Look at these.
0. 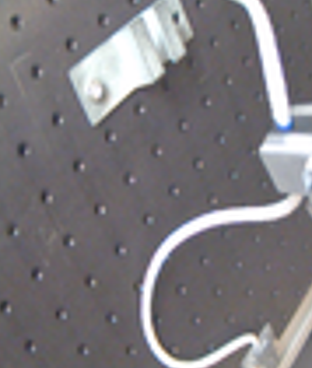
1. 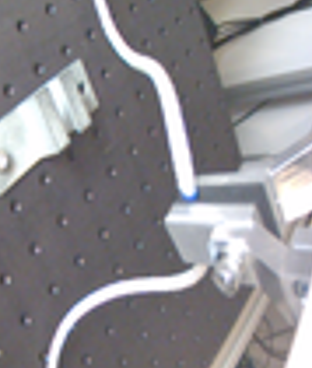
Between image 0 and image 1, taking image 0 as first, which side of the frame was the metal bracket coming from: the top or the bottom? The top.
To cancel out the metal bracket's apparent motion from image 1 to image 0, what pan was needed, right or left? Right.
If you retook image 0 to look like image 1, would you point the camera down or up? Up.
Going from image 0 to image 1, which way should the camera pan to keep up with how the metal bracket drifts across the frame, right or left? Left.
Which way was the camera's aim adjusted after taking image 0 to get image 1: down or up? Up.
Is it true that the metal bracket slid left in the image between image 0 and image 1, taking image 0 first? Yes.
